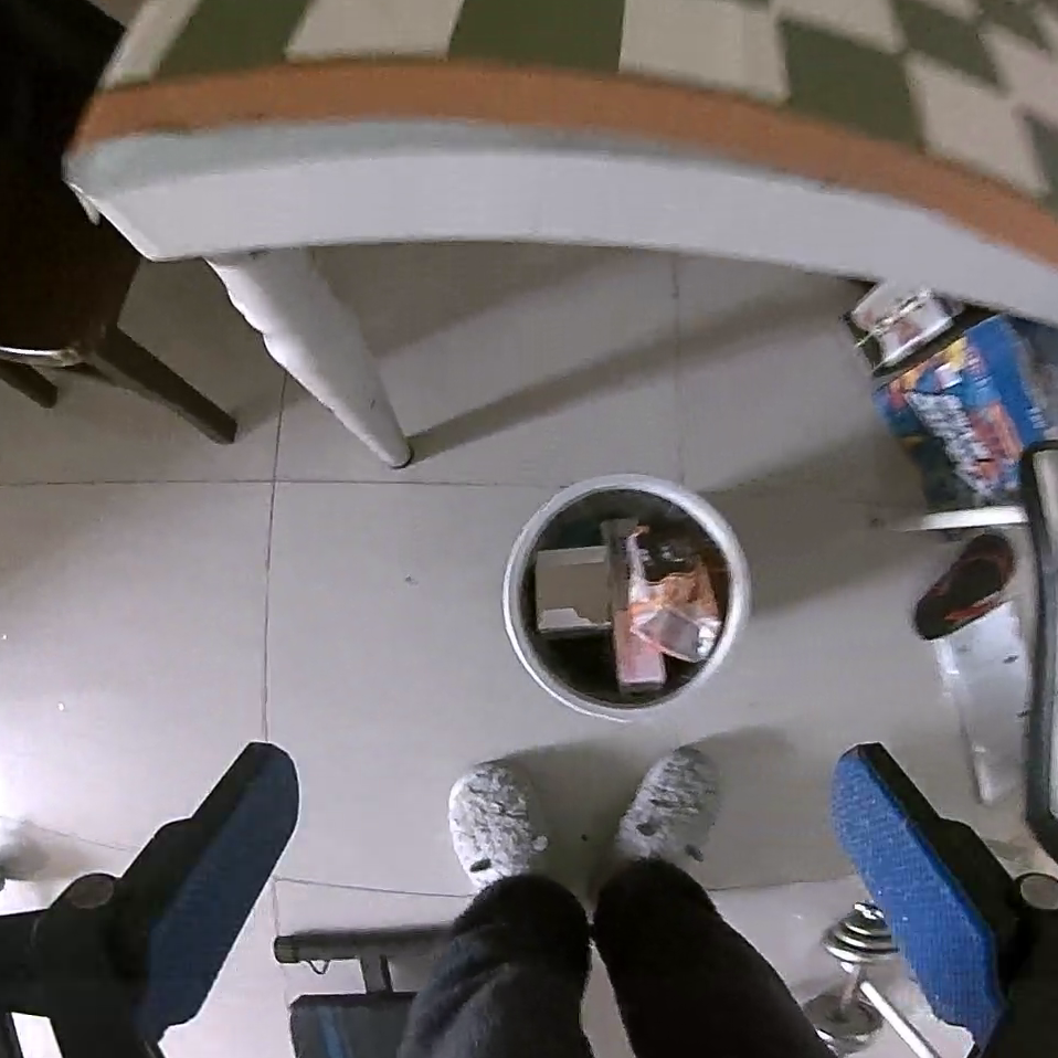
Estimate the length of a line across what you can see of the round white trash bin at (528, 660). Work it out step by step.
Actual size ≈ 24.8 cm
Edges: (511, 642), (738, 542)
Apparent size = √((738 - 511)² + (642 - 542)²) = 248 px
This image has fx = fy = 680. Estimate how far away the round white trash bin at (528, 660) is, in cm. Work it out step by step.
Depth = focal length × actual size / apparent size = 680 × 24.8 / 248 = 68.0 cm
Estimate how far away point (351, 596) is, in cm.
89.2
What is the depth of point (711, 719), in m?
0.911
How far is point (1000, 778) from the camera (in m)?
0.915
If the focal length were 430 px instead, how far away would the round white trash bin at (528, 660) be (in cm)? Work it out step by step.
Depth = focal length × actual size / apparent size = 430 × 24.8 / 248 = 43.0 cm
